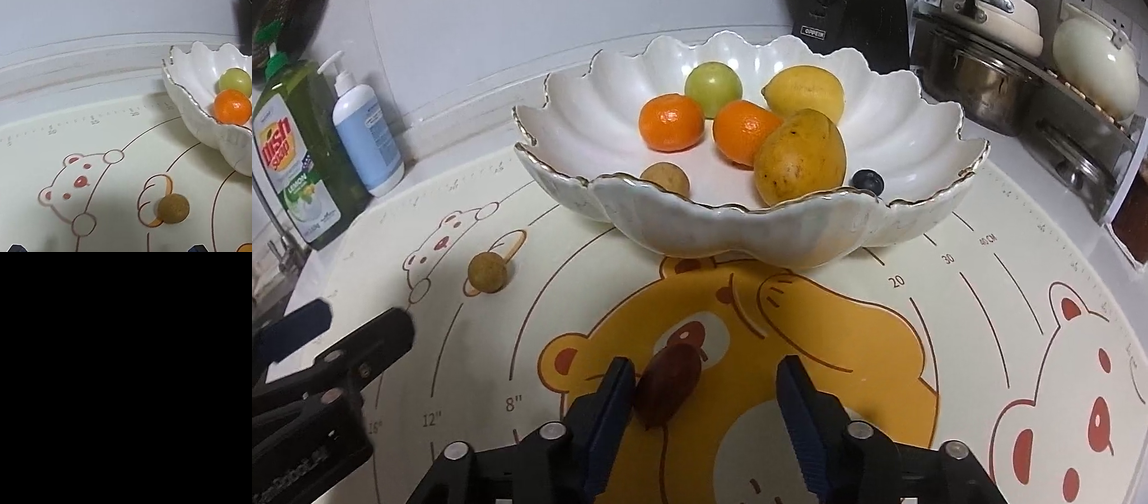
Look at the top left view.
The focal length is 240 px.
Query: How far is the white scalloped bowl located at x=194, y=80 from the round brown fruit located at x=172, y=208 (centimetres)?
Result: 20.0 centimetres.
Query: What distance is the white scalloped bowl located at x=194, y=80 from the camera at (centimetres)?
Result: 31.3 centimetres.
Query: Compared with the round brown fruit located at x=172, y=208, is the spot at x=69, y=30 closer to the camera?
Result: No.
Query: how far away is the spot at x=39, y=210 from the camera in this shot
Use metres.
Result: 0.175 metres.
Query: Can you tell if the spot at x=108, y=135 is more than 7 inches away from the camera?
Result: Yes.
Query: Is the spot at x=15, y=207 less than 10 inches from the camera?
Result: Yes.
